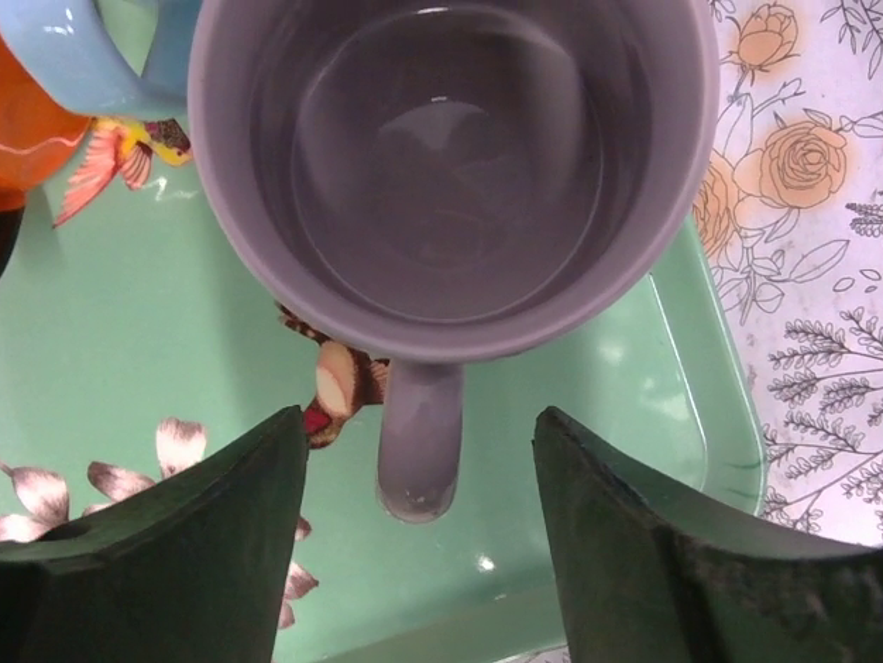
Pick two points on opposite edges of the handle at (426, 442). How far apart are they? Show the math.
Actual size ≈ 1.5 cm
Opposite edges: (381, 439), (460, 446)
Size in the image = sqrt((460 - 381)^2 + (446 - 439)^2) = 79 px
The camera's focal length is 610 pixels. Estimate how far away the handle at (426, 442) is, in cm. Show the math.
Distance = focal length * actual size / size in the image = 610 * 1.5 / 79 = 11.6 cm
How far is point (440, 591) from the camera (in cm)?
20.8
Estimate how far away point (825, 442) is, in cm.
19.9
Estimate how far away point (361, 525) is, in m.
0.205
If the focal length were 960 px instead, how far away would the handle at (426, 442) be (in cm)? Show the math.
Distance = focal length * actual size / size in the image = 960 * 1.5 / 79 = 18.2 cm
